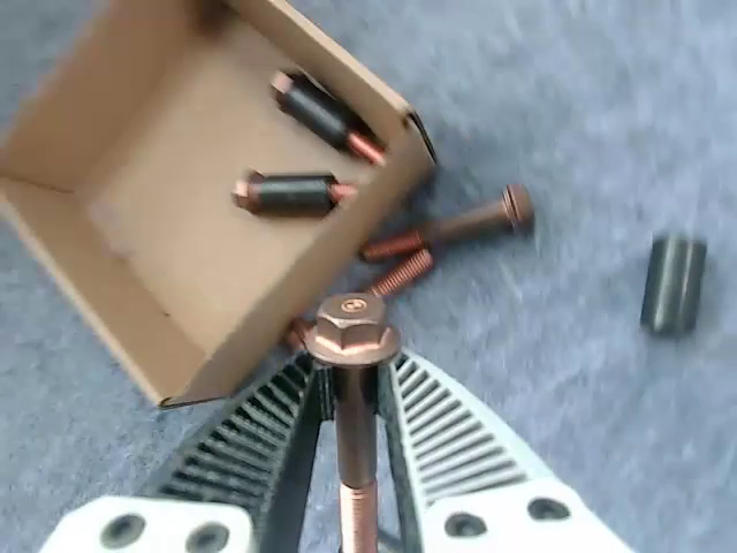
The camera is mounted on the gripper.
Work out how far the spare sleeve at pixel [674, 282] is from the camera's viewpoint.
about 18.9 centimetres

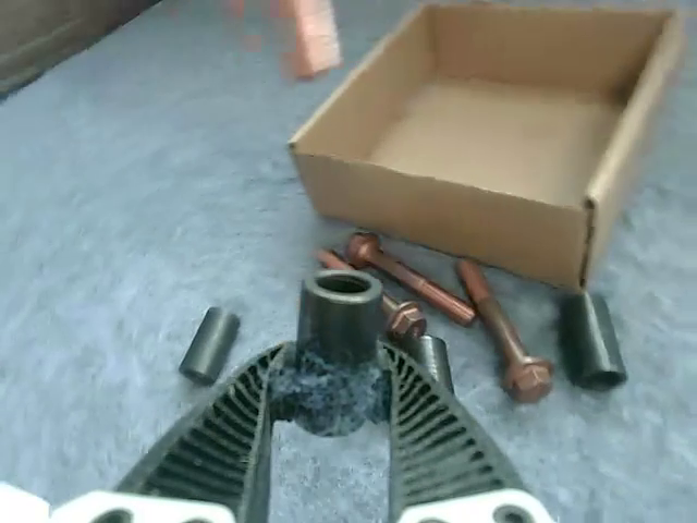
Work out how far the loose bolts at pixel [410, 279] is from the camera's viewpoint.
about 23.6 centimetres

